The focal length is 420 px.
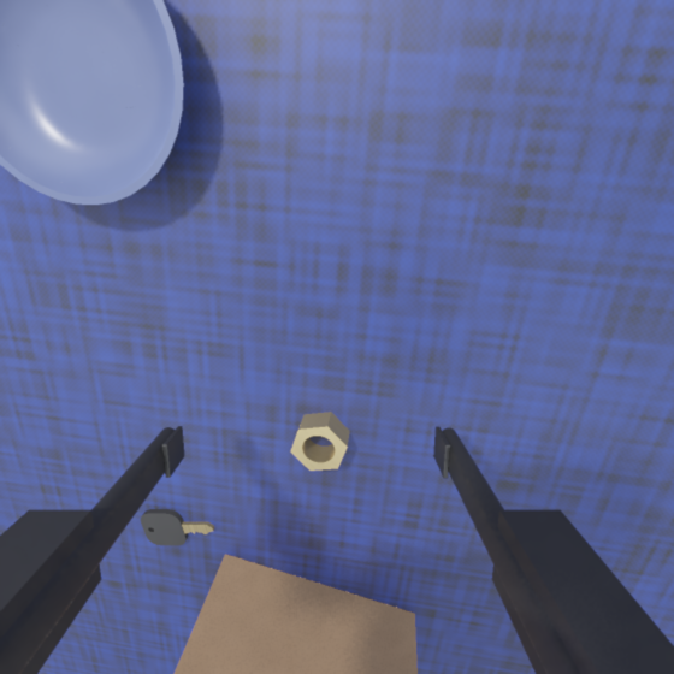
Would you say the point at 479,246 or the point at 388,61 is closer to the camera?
the point at 388,61

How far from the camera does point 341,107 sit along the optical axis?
0.161 m

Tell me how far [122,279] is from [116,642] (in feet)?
0.987

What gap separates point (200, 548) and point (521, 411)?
21.6cm

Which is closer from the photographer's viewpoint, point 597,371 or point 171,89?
point 171,89

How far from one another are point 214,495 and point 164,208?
0.542ft

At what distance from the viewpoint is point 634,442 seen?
0.200m

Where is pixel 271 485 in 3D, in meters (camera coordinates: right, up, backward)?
(-0.038, -0.086, -0.241)

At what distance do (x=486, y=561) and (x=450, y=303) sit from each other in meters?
0.161

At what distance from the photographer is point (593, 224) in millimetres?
165

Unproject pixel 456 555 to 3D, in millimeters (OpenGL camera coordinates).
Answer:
(70, -128, -244)

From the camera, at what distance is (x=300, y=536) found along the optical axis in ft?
0.833

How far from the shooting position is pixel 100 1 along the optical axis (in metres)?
0.153

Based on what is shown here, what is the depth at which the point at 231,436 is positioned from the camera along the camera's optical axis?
230 mm

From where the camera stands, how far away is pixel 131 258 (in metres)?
0.196

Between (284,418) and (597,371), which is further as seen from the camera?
(284,418)

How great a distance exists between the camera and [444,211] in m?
0.170
